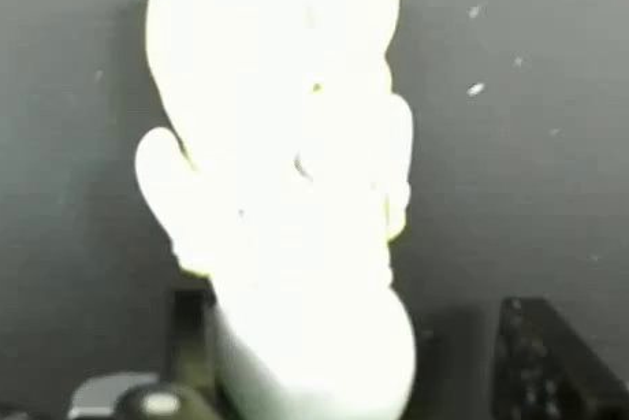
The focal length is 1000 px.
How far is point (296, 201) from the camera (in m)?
0.152
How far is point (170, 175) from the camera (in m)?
0.158
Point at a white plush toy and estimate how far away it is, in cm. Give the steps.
Location: (271, 179)
Endpoints: (164, 228), (403, 223)
Size in pixels = √((403 - 164)² + (228 - 223)²) = 239 px
True size ≈ 3.8 cm
Depth = focal length · true size / size in pixels = 1000 · 3.8 / 239 = 15.9 cm
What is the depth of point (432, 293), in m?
0.179
